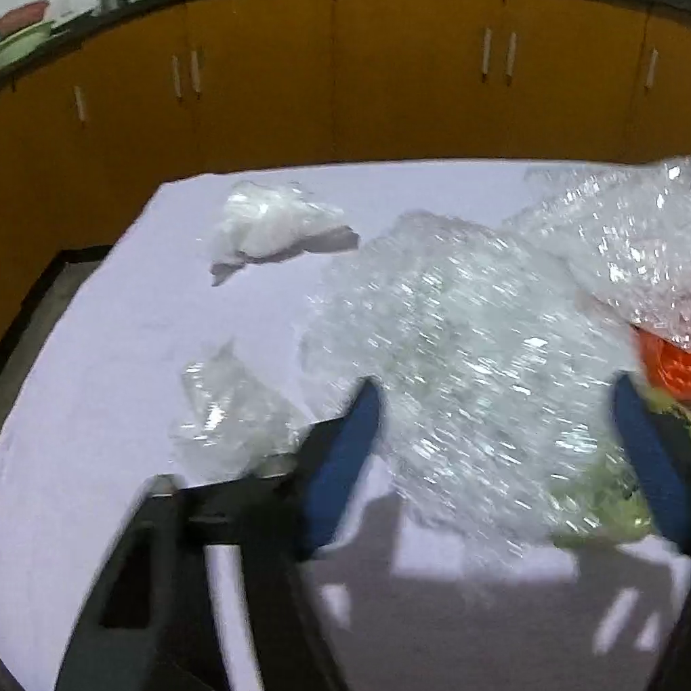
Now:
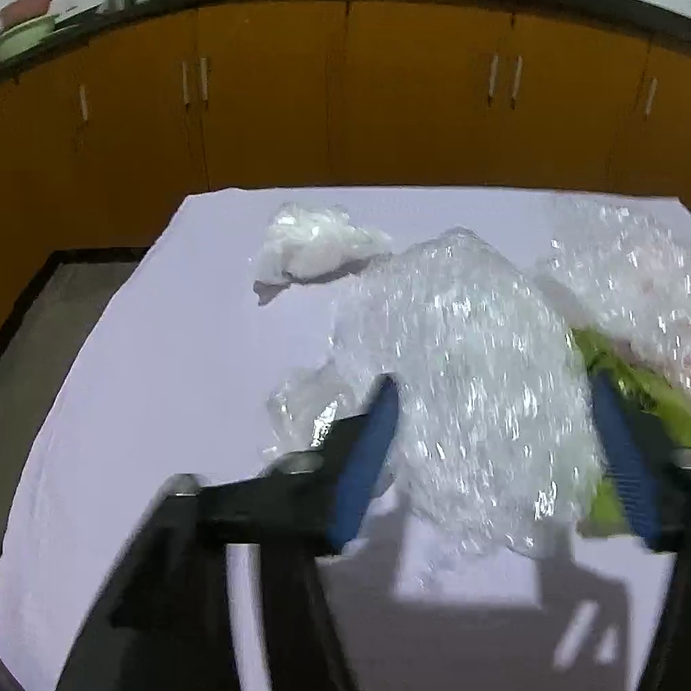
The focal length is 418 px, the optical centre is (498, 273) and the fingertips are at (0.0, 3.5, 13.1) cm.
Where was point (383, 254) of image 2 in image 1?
[339, 229]
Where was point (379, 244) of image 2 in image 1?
[330, 219]
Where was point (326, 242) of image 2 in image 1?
[275, 219]
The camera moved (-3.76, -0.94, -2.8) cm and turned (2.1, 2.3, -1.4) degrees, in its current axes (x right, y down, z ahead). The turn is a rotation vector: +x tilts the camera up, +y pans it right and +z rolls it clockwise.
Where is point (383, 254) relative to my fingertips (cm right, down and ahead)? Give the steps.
Match in image 1: (339, 229)
Lens distortion: too large to triangulate
Estimated depth ~ 31.1 cm
Right of the camera ~ -8.7 cm
Down from the camera ~ -1.5 cm
Offset = (right, down, depth) - fingertips = (-8.7, -1.5, 31.1) - (0.0, 3.5, 13.1) = (-8.7, -5.0, 18.0) cm
If I closed now, would that point be between the fingertips? no
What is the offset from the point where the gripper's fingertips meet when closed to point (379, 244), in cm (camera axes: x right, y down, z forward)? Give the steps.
Match in image 1: (330, 219)
Lens distortion: small
Without the rotation = (330, 219) rotated by (-2.1, -2.3, 1.4) degrees = (312, 229)
Shift in x = 312 - 379 = -67 px
Pixels from centre = 312 - 498 = -186 px
Depth = (focal length * move right - pixels from centre * move ahead) / shift = (418 * (-3.76) - (-186) * (-2.8)) / (-67) = (-1571.68 - 520.8) / (-67) = -2092.48 / (-67) = 31.2 cm
Right of the camera ~ -9.2 cm
Down from the camera ~ -2.2 cm
Offset = (right, down, depth) - fingertips = (-9.2, -2.2, 31.2) - (0.0, 3.5, 13.1) = (-9.2, -5.7, 18.1) cm
If I closed now, would that point be between the fingertips? no
